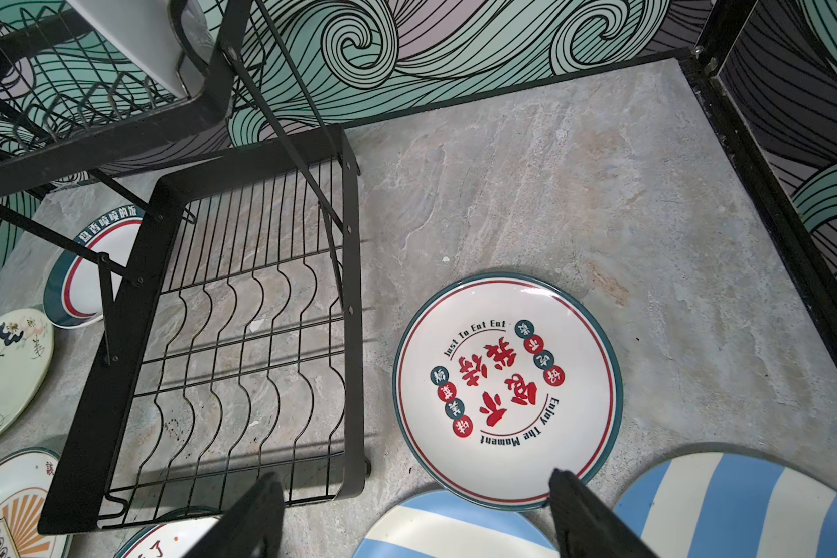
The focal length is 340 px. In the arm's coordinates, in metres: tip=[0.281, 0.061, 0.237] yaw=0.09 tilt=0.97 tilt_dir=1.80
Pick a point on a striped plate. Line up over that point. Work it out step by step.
Striped plate: pixel (445, 548)
Where the gripper would land: (464, 493)
Offset right in the image: about -0.019 m
Offset up in the image: about -0.037 m
Image right, in the arm's axes = (cos(yaw), sin(yaw)) = (cos(0.09), sin(0.09)) = (0.996, 0.090)
Image up, in the arm's axes = (-sin(yaw), cos(yaw)) = (-0.090, 0.996)
Move = offset right * image right + offset up * image up = -0.019 * (0.996, 0.090) + (-0.037) * (-0.090, 0.996) = (-0.016, -0.039) m
Goal = tip + move = (0.281, 0.061) + (-0.016, -0.039) = (0.265, 0.022) m
Length of the move = sqrt((-0.016)^2 + (-0.039)^2) = 0.042 m
Lined up before the move (within 0.02 m)? 0.042 >= 0.02, so no
